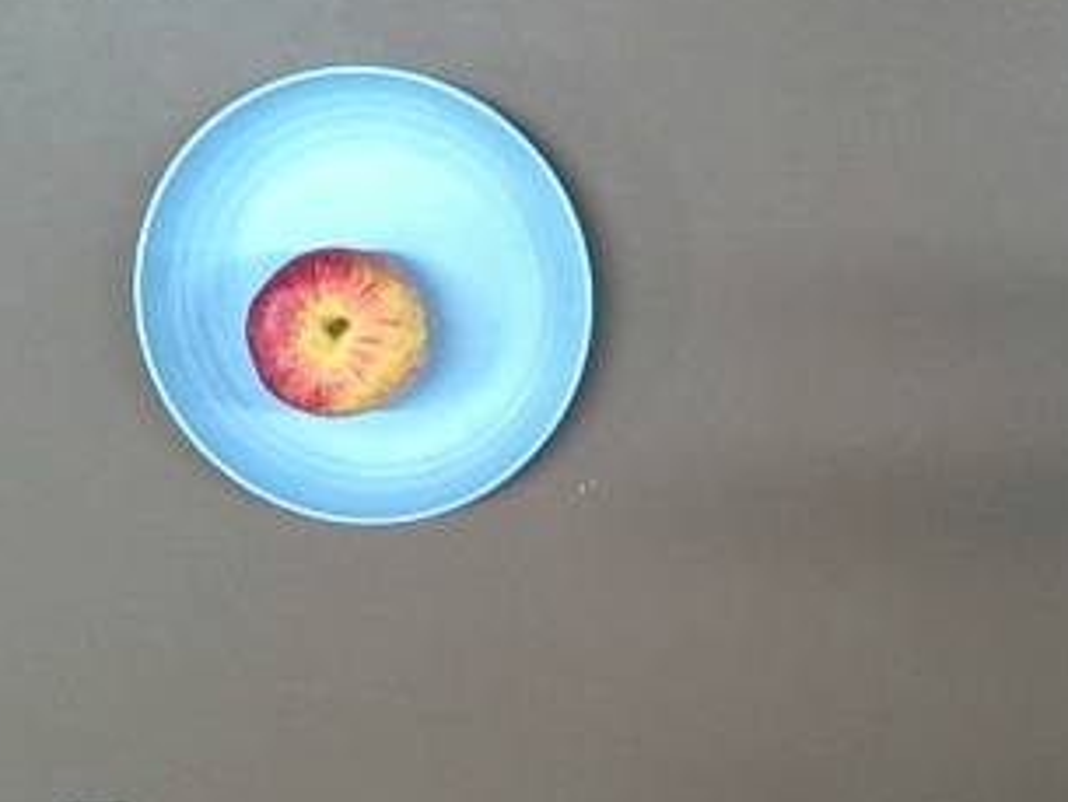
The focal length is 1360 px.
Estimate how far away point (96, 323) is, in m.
0.62
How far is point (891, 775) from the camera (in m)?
0.65
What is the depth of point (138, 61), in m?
0.59
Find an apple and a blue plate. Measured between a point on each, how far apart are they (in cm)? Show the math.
Apple: at (337, 323), depth ≈ 55.2 cm
Blue plate: at (358, 155), depth ≈ 59.5 cm
Offset across the image ≈ 7.6 cm
Depth offset = 59.5 - 55.2 = 4.3 cm
Distance = √(offset across the image² + depth offset²) = √(7.6² + 4.3²) = 8.7 cm
